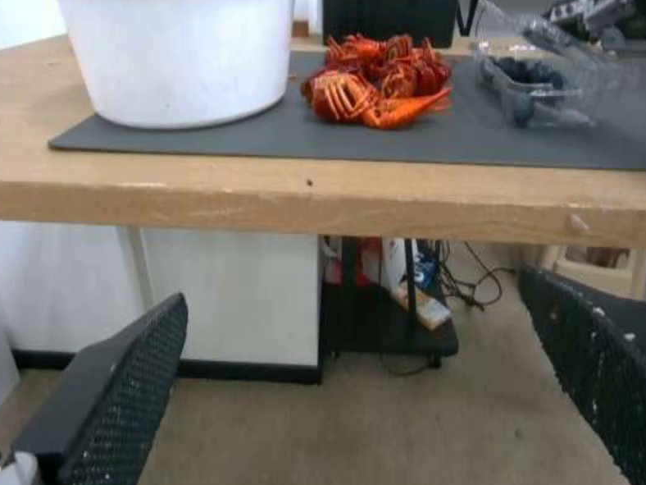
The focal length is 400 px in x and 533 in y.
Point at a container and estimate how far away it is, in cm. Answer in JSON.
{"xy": [182, 45], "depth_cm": 31.1}
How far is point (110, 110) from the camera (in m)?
0.352
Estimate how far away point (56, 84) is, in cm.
47.4
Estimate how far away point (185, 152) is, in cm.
31.7
